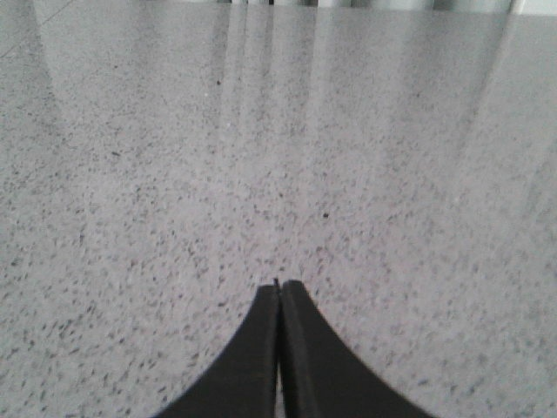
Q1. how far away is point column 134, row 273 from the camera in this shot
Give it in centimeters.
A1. About 18.0 centimetres

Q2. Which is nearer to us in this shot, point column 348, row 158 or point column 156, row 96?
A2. Point column 348, row 158

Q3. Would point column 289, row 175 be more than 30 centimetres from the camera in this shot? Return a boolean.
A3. False

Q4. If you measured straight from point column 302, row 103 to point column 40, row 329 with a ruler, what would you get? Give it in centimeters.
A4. About 23.5 centimetres

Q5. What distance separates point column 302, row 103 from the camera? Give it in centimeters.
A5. About 32.9 centimetres

